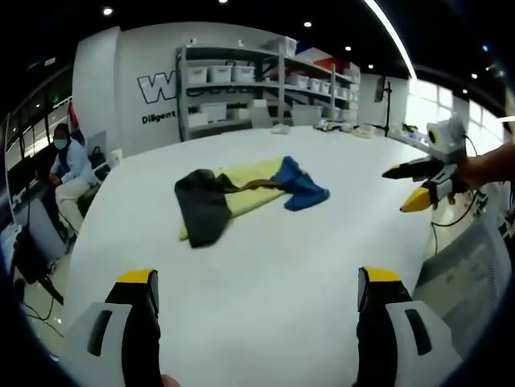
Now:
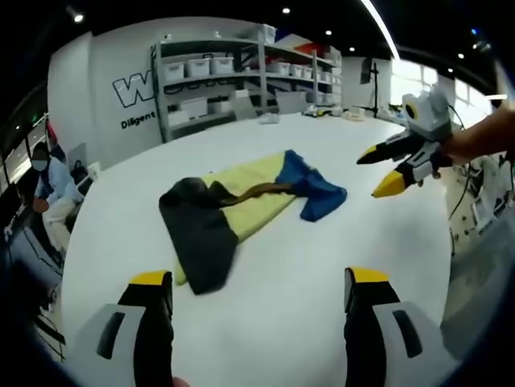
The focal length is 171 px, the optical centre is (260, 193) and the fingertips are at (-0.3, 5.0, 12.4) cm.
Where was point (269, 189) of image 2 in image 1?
[264, 184]
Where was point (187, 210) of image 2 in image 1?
[197, 192]
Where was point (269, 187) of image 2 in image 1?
[264, 182]
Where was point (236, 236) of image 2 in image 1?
[231, 212]
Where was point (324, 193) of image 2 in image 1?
[309, 192]
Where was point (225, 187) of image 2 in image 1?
[230, 179]
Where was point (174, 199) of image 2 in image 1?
[187, 185]
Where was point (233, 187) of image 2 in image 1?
[236, 180]
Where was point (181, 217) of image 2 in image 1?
[191, 196]
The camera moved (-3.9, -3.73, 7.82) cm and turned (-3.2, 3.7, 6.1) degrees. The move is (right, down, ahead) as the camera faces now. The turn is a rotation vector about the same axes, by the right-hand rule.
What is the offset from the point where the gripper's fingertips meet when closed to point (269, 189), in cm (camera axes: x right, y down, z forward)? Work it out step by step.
In image 1: (264, 184)
Lens distortion: small
Without the rotation = (264, 184) rotated by (3.2, -3.7, -6.1) degrees = (251, 175)
Shift in x = 251 - 269 = -18 px
Pixels from centre = 251 - 260 = -9 px
Depth = (focal length * move right - pixels from centre * move ahead) / shift = (171 * (-3.9) - (-9) * 7.82) / (-18) = (-666.9 - (-70.38)) / (-18) = -596.52 / (-18) = 33.1 cm
Right of the camera = (x - centre x) * depth / focal length = (269 - 260) * 33.1 / 171 = 1.7 cm
Down from the camera = (y - centre y) * depth / focal length = (189 - 193) * 33.1 / 171 = -0.8 cm
From the fingertips = (right, down, depth) - fingertips = (1.7, -0.8, 33.1) - (-0.3, 5.0, 12.4) = (2.0, -5.8, 20.7) cm
Between the fingers? no
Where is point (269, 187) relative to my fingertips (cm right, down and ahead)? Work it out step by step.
In image 1: (264, 182)
Lens distortion: small
Without the rotation = (264, 182) rotated by (3.2, -3.7, -6.1) degrees = (251, 173)
Shift in x = 251 - 269 = -18 px
Pixels from centre = 251 - 260 = -9 px
Depth = (focal length * move right - pixels from centre * move ahead) / shift = (171 * (-3.9) - (-9) * 7.82) / (-18) = (-666.9 - (-70.38)) / (-18) = -596.52 / (-18) = 33.1 cm
Right of the camera = (x - centre x) * depth / focal length = (269 - 260) * 33.1 / 171 = 1.7 cm
Down from the camera = (y - centre y) * depth / focal length = (187 - 193) * 33.1 / 171 = -1.2 cm
From the fingertips = (right, down, depth) - fingertips = (1.7, -1.2, 33.1) - (-0.3, 5.0, 12.4) = (2.0, -6.2, 20.7) cm
Between the fingers? no
